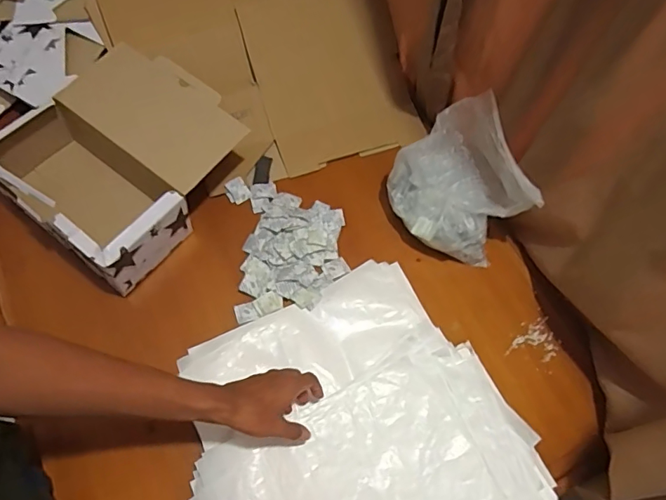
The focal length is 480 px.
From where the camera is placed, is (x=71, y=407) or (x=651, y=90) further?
(x=651, y=90)

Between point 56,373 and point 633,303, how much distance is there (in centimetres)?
61.6

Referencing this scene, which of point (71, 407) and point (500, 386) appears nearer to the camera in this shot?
point (71, 407)

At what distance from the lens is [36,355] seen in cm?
38.0

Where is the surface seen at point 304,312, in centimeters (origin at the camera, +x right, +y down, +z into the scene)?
(-4.3, 9.3, 71.0)

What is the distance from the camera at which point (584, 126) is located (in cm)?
57.5

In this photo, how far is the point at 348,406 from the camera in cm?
64.6

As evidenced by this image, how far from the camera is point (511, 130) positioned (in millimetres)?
694

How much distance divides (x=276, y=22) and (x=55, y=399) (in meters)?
0.74

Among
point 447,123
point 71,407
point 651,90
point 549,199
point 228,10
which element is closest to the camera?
point 71,407

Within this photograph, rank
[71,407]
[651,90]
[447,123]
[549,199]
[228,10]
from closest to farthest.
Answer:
[71,407] → [651,90] → [549,199] → [447,123] → [228,10]

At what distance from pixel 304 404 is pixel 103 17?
2.411ft

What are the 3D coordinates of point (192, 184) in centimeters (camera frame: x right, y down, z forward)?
(-20.2, -9.4, 67.9)

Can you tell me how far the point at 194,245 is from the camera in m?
0.75

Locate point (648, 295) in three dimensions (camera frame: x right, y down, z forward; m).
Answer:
(0.354, 0.052, 0.558)

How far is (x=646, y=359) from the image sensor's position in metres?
0.60

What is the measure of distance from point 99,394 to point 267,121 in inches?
22.60

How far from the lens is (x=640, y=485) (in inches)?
20.78

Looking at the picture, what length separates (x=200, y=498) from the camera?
1.913ft

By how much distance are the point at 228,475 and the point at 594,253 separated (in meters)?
0.54

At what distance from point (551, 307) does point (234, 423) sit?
52.1 cm

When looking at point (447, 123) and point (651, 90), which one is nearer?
point (651, 90)

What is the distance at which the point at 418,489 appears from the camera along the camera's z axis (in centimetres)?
61.6
